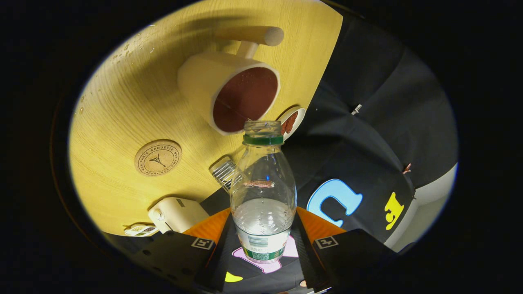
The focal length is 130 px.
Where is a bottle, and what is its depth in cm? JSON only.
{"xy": [262, 192], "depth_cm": 9.5}
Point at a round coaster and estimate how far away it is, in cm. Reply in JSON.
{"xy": [158, 155], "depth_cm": 18.1}
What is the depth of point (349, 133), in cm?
77.3
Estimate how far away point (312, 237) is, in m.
0.075
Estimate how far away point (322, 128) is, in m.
0.781
